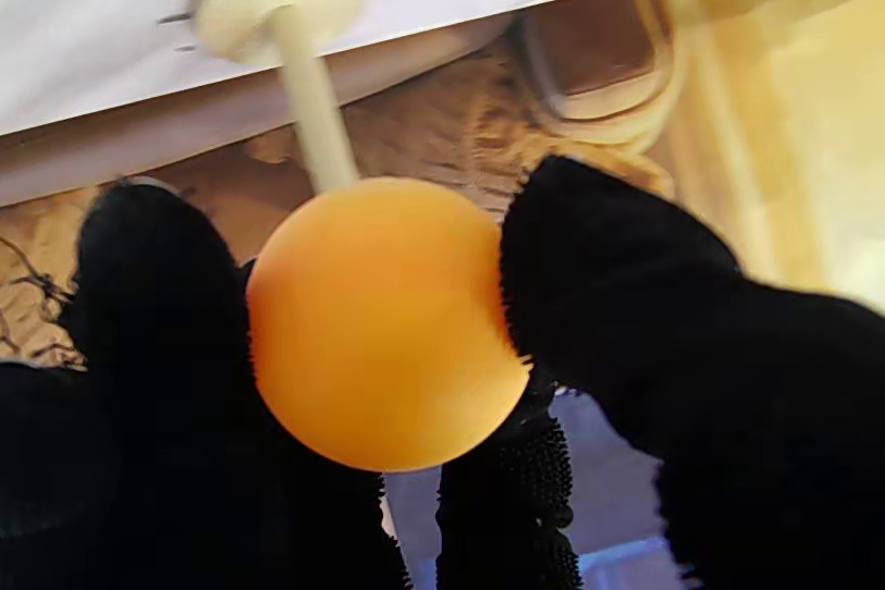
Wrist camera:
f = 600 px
From this vantage point, how far off is the orange ball at (391, 371) in m? Answer in JSON.
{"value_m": 0.089}

the orange ball at (391, 371), width
Measure in m. Answer in JSON.
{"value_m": 0.039}

